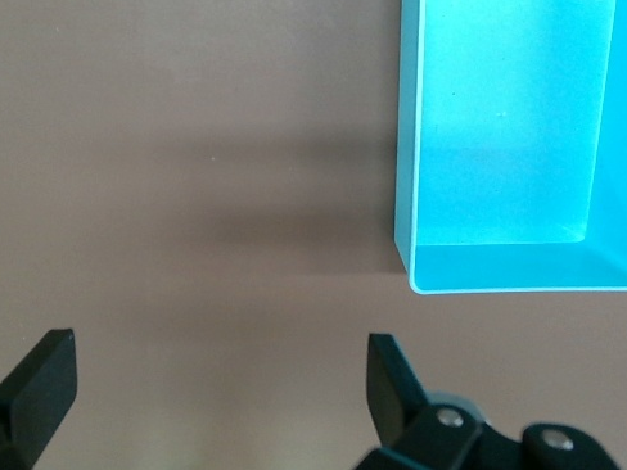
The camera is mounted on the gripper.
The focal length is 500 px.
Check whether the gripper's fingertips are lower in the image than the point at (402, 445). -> no
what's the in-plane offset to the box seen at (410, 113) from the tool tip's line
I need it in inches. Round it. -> right 6 in, then up 3 in
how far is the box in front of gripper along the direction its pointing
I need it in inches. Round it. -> 13 in
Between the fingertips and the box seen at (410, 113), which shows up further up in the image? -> the box seen at (410, 113)
